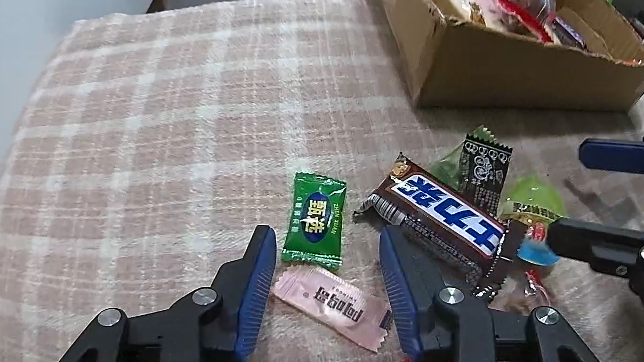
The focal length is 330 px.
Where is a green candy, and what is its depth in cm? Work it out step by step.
Location: (316, 222)
Edge pixels: (290, 216), (341, 225)
Size in pixels = √((341 - 290)² + (225 - 216)²) = 52 px
Real size ≈ 2.3 cm
Distance from the camera = focal length · real size / size in pixels = 330 · 2.3 / 52 = 14.6 cm
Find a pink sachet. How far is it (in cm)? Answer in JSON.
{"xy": [334, 303], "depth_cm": 12.0}
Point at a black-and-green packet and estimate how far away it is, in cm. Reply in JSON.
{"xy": [482, 168], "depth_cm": 15.4}
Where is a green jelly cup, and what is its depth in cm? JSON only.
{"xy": [532, 203], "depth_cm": 13.9}
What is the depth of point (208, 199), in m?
0.148
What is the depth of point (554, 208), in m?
0.138
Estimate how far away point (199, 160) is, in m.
0.160
